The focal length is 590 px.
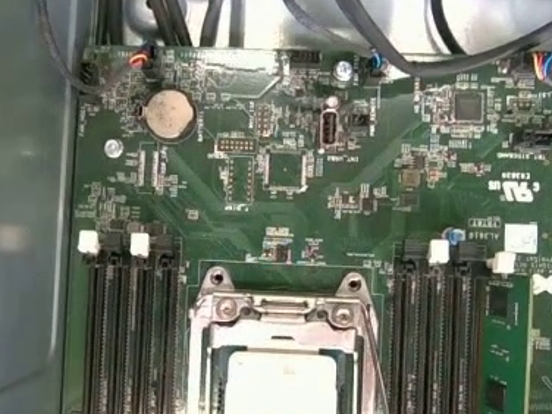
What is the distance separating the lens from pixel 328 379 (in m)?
0.227

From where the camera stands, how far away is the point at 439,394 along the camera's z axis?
23.2cm

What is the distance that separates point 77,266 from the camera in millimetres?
237

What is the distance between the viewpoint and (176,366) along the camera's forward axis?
0.770 feet

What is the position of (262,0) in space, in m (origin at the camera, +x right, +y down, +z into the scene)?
(-0.006, -0.092, 0.262)

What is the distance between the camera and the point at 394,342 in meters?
0.234

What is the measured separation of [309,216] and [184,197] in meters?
0.052

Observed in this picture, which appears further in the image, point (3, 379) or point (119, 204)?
point (119, 204)

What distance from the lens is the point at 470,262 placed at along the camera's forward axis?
22.8 cm

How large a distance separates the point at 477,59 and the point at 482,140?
3.2 cm

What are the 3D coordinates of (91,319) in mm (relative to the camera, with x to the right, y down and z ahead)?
(-75, 46, 233)

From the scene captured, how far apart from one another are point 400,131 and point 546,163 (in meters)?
0.061

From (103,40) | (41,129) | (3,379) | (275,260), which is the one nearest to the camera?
(3,379)

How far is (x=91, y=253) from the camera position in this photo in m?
0.223

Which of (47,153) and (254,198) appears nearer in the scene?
(47,153)

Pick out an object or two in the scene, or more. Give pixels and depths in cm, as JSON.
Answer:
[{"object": "cpu cover", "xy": [285, 307], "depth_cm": 23.1}, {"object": "upright green card", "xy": [505, 383], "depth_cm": 21.2}]

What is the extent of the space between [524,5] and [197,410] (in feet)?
0.730

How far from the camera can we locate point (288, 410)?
0.226 m
